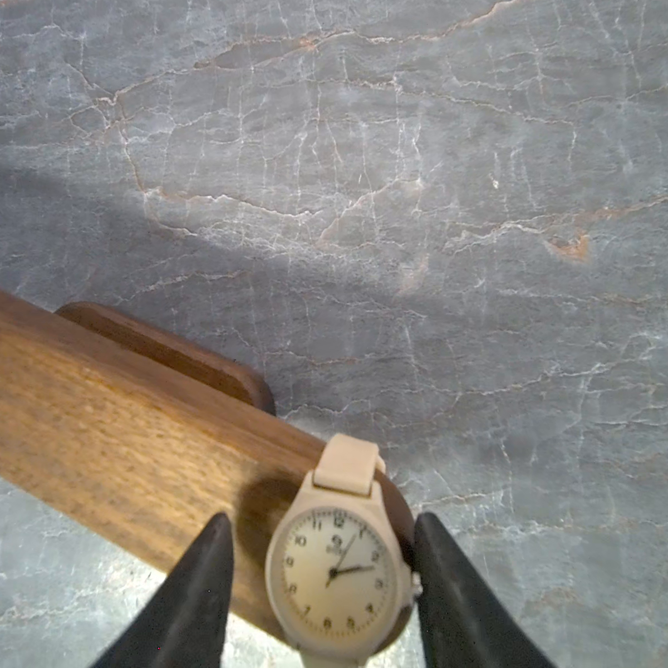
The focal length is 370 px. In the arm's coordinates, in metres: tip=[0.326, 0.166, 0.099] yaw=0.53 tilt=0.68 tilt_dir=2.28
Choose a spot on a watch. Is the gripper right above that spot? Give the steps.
Watch: pixel (336, 569)
Spot straight below the gripper: (321, 538)
Error right in the picture ~ 0.006 m
Error up in the picture ~ 0.000 m
Picture right, in the arm's axes = (cos(yaw), sin(yaw)) = (cos(0.53), sin(0.53)) = (0.863, 0.506)
Picture up, in the arm's axes = (-sin(yaw), cos(yaw)) = (-0.506, 0.863)
Move = error right * picture right + error up * picture up = 0.006 * (0.863, 0.506) + 0.000 * (-0.506, 0.863) = (0.005, 0.003) m
New position = tip + move = (0.326, 0.166) + (0.005, 0.003) = (0.331, 0.169) m
Length of the move = sqrt(0.005**2 + 0.003**2) = 0.006 m
Lined up (within 0.02 m)? 0.006 < 0.02, so yes
